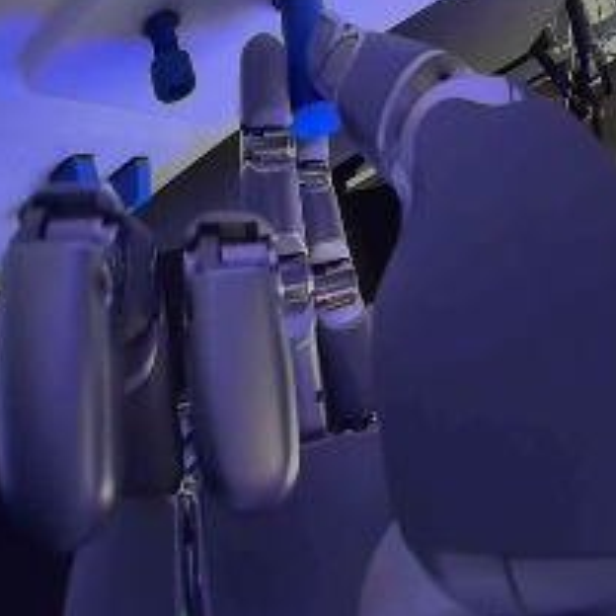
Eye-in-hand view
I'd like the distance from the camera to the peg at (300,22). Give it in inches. 4.5 in
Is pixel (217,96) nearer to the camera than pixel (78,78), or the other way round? pixel (78,78)
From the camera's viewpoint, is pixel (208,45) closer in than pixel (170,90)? no
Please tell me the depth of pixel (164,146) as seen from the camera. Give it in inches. 7.9 in
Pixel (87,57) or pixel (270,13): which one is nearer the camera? pixel (87,57)
